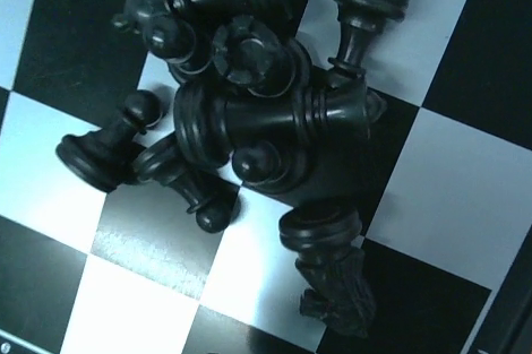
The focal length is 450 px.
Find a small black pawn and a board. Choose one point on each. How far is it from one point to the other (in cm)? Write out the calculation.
Small black pawn: pixel (101, 155), depth ~ 9.6 cm
Board: pixel (523, 76), depth ~ 9.3 cm
Offset in the image plane ~ 9.2 cm
Depth offset = 9.6 - 9.3 = 0.3 cm
Distance = sqrt(offset in the image plane**2 + depth offset**2) = sqrt(9.2**2 + 0.3**2) = 9.2 cm
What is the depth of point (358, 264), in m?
0.10
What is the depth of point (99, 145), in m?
0.10
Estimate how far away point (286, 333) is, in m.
0.11
